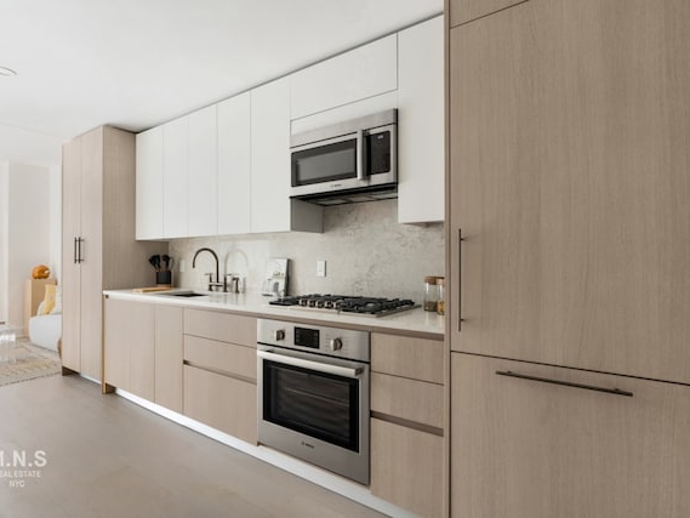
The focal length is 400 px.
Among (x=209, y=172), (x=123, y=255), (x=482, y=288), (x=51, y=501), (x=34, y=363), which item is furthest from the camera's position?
(x=34, y=363)

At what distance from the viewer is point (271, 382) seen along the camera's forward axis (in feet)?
7.30

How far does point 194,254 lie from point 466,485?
10.0 ft

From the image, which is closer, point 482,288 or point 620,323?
point 620,323

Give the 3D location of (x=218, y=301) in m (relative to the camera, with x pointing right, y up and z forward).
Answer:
(-0.84, -0.28, 2.65)

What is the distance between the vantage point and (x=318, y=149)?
2326 millimetres

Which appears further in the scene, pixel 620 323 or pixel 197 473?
pixel 197 473

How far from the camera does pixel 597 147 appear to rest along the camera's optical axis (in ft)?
3.88

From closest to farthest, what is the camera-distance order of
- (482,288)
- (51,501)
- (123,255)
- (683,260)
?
(683,260), (482,288), (51,501), (123,255)

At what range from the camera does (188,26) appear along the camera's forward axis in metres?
2.08

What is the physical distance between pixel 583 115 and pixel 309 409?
1751 millimetres

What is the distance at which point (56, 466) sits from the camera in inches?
88.9

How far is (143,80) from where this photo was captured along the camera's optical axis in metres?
2.70

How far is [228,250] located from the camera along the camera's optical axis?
341cm

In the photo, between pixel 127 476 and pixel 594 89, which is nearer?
pixel 594 89

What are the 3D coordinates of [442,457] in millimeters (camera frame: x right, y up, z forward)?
(396, -813, 1622)

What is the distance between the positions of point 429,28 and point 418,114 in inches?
16.2

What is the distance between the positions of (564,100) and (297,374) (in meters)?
1.69

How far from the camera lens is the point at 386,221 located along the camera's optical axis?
2.48 m

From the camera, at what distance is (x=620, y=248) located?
1147mm

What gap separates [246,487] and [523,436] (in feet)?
4.87

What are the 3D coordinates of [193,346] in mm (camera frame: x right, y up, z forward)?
(-1017, -585, 2658)

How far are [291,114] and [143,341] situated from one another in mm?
2057
